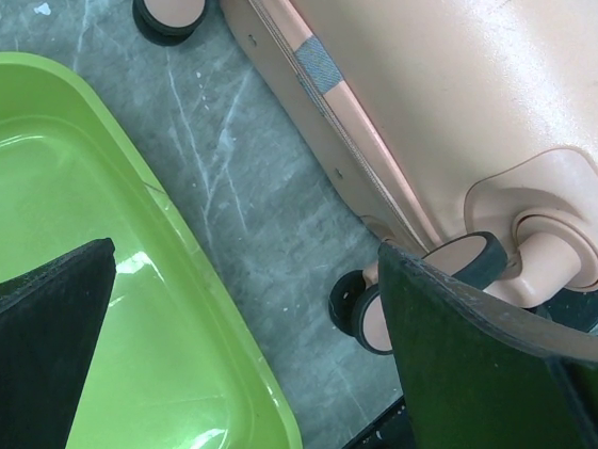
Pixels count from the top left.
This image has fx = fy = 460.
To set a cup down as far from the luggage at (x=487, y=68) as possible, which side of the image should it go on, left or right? Left.
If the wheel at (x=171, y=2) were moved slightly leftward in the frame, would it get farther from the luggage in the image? Yes.
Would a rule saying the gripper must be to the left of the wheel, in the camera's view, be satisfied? No.
